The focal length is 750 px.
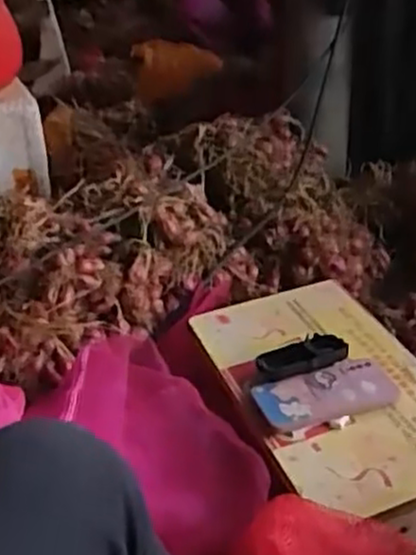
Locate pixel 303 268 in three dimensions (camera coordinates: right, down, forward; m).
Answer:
(0.159, -0.015, 1.238)

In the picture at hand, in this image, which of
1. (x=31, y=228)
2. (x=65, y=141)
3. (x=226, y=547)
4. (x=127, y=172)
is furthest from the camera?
(x=65, y=141)

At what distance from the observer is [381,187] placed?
4.857 ft

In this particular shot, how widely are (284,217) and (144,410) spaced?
503 millimetres

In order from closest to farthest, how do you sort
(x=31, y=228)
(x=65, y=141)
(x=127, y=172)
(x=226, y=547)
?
(x=226, y=547) < (x=31, y=228) < (x=127, y=172) < (x=65, y=141)

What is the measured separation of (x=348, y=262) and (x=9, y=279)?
0.556m

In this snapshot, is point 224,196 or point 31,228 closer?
point 31,228

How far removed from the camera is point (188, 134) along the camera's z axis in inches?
56.28

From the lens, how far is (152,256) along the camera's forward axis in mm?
1136

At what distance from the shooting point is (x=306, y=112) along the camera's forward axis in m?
1.503

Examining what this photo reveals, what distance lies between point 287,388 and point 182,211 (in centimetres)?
39.4

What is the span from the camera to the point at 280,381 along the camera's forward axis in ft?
2.964

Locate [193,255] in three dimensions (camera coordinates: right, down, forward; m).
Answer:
(-0.023, -0.033, 1.164)

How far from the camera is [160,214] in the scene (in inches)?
43.98

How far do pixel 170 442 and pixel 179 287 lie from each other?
325 millimetres

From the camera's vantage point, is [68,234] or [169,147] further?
[169,147]

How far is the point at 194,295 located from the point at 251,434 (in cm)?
34.6

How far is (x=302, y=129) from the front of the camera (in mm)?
1516

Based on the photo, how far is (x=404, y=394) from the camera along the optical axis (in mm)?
910

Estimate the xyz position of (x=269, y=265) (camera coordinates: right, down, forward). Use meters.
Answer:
(0.105, -0.020, 1.270)

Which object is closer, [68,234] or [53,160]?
[68,234]

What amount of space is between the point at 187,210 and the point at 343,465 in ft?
1.685

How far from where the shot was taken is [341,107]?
1.485 metres
